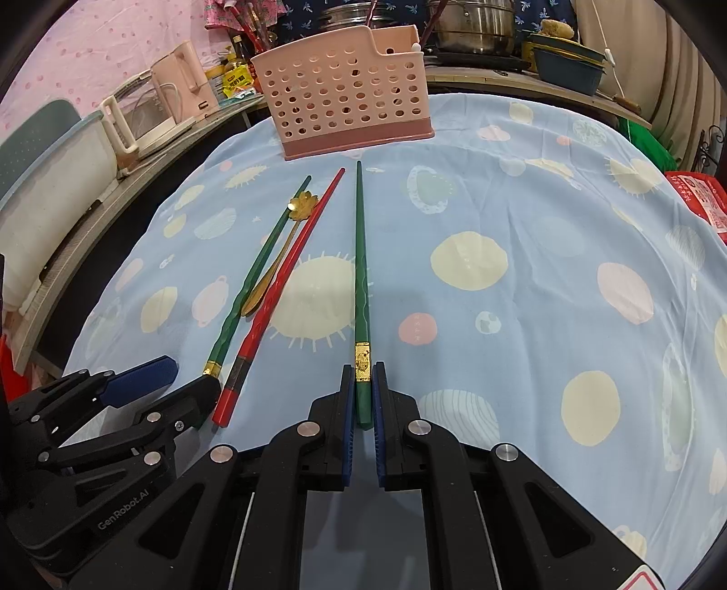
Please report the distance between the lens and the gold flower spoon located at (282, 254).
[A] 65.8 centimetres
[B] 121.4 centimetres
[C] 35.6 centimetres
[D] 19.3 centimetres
D
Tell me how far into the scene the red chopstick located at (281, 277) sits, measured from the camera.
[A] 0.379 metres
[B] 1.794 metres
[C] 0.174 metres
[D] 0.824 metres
C
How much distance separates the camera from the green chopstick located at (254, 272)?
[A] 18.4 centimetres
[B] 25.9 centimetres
A
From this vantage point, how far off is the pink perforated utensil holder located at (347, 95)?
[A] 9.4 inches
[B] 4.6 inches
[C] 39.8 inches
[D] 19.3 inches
A
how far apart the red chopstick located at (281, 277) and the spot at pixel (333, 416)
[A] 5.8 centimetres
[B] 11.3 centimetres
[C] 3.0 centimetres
B
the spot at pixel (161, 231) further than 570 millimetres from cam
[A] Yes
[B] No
B
